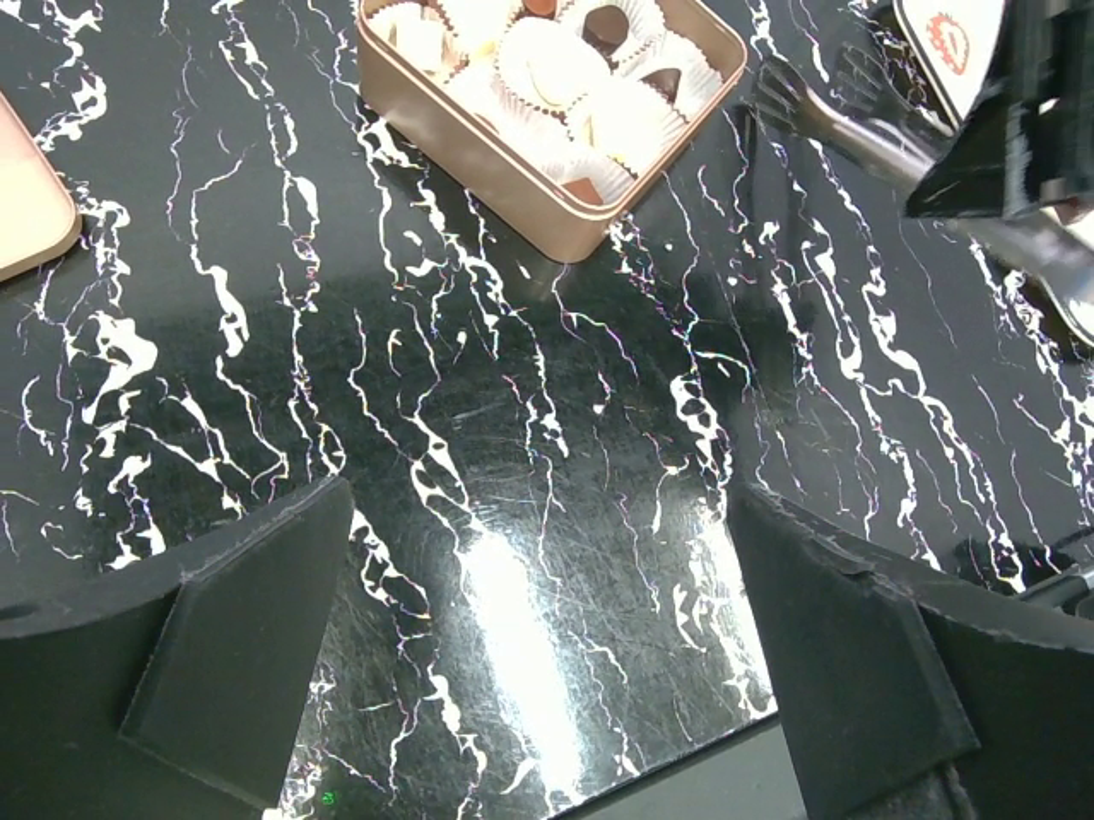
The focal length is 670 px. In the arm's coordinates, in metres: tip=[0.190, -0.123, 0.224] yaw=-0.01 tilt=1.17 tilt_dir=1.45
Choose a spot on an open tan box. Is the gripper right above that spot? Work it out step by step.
Open tan box: pixel (513, 185)
Going straight down, the gripper lands at: (439, 566)
Offset right in the picture: about 0.025 m
Offset up in the picture: about 0.210 m
Picture right, in the arm's axes = (cos(yaw), sin(yaw)) = (cos(-0.01), sin(-0.01)) = (1.000, -0.010)
Picture up, in the arm's axes = (-sin(yaw), cos(yaw)) = (0.010, 1.000)
Move = offset right * picture right + offset up * picture up = 0.025 * (1.000, -0.010) + 0.210 * (0.010, 1.000) = (0.027, 0.210) m
New position = tip + move = (0.190, -0.123) + (0.027, 0.210) = (0.217, 0.087) m
Length of the move = sqrt(0.027^2 + 0.210^2) = 0.212 m
Lined up (within 0.02 m)? 0.212 >= 0.02, so no
